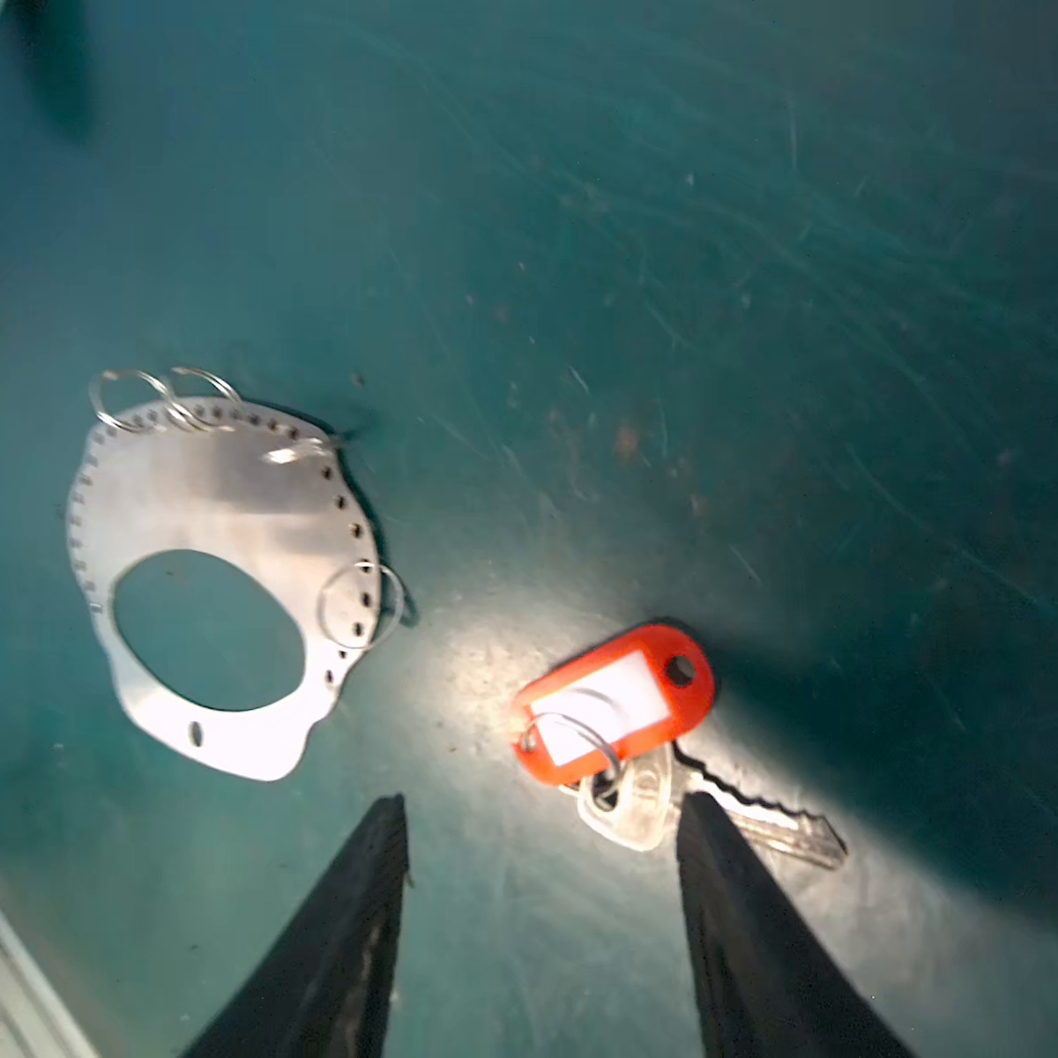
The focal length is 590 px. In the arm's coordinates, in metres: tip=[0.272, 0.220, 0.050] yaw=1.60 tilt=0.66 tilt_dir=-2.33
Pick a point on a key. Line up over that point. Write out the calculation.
Key: at (614, 702)
Going straight down, the gripper lands at: (610, 734)
Offset right in the image ≈ 0.001 m
Offset up in the image ≈ 0.006 m
Image right, in the arm's axes = (cos(yaw), sin(yaw)) = (cos(1.60), sin(1.60)) = (-0.029, 1.000)
Image up, in the arm's axes = (-sin(yaw), cos(yaw)) = (-1.000, -0.029)
Move = offset right · image right + offset up · image up = 0.001 · (-0.029, 1.000) + 0.006 · (-1.000, -0.029) = (-0.006, 0.001) m
New position = tip + move = (0.272, 0.220) + (-0.006, 0.001) = (0.266, 0.221) m
Length of the move = √((-0.006)² + 0.001²) = 0.006 m
Lined up already (within 0.02 m)? 0.006 < 0.02, so yes
